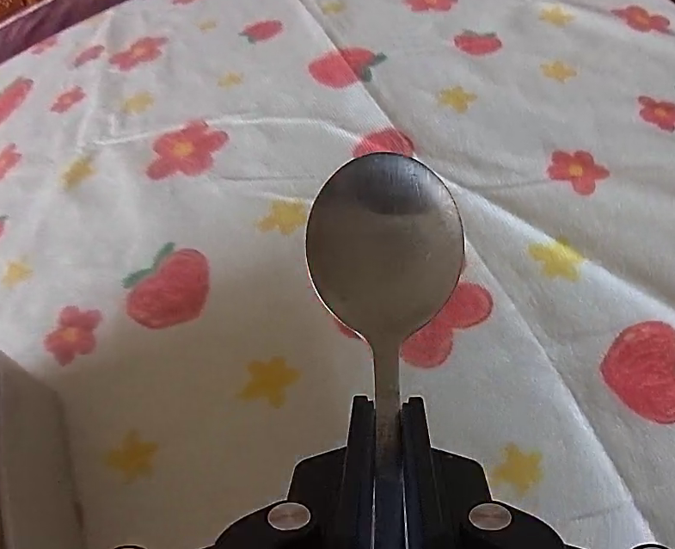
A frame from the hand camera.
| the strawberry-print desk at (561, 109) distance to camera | 302 mm. |
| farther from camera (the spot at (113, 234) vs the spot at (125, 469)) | The spot at (113, 234). |
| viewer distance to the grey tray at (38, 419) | 206 mm. |
